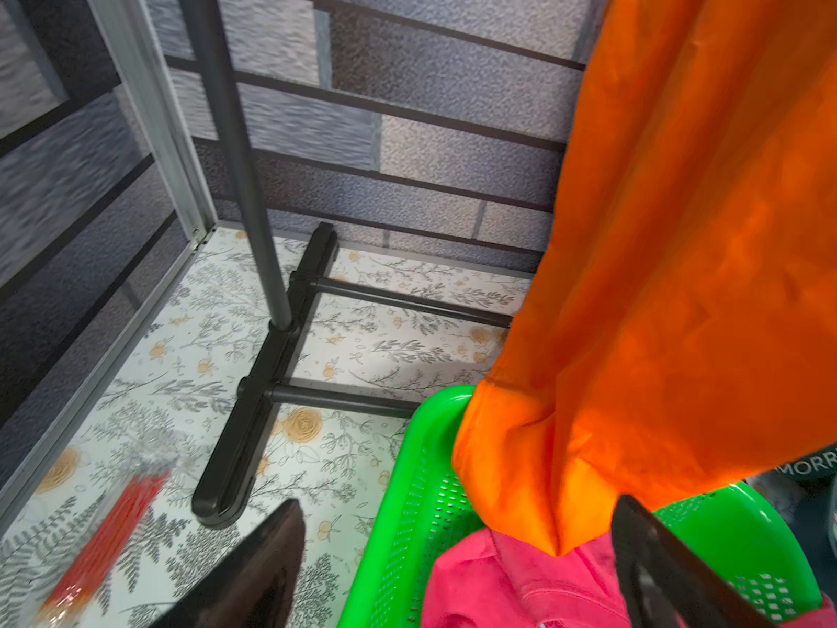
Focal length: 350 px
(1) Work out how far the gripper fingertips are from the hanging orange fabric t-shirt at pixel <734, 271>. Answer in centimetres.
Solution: 14.9
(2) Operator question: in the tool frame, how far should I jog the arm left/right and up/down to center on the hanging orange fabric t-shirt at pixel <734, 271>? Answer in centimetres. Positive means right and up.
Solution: [12.0, 3.4]
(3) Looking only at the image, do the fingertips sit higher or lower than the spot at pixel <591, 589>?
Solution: higher
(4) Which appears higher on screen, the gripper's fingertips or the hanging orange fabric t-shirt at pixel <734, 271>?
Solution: the hanging orange fabric t-shirt at pixel <734, 271>
